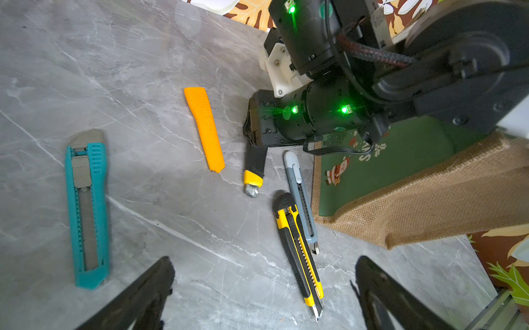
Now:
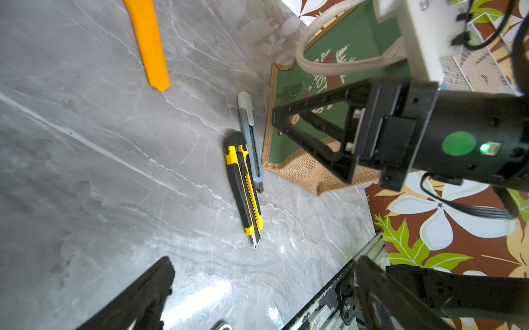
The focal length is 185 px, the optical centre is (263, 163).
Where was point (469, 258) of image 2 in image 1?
out of view
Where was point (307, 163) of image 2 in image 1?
[364, 214]
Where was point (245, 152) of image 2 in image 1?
[294, 213]
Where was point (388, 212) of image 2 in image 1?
[513, 260]
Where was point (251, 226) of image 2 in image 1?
[310, 295]
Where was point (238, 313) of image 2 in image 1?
out of view
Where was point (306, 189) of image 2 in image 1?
[371, 242]
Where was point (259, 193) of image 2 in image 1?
[314, 254]
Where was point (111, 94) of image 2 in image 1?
[183, 185]
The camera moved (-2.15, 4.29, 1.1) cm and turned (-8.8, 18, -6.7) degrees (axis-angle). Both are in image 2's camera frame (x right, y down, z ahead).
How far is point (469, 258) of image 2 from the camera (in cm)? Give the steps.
Match in image 1: out of view, so can't triangulate
Depth ≈ 52.3 cm
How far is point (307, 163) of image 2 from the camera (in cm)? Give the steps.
Match in image 1: (364, 214)
Lens distortion: small
With the camera's turn undone = (364, 214) rotated by (8.8, -18, 6.7) degrees = (292, 187)
Parallax in y = 187 − 163 = 24 px
Pixels from centre = 187 − 163 = 24 px
Depth = (focal length × move down − pixels from centre × move ahead) / parallax = (185 × 4.29 − 24 × 1.1) / 24 = (793.65 − 26.4) / 24 = 767.25 / 24 = 32.0 cm
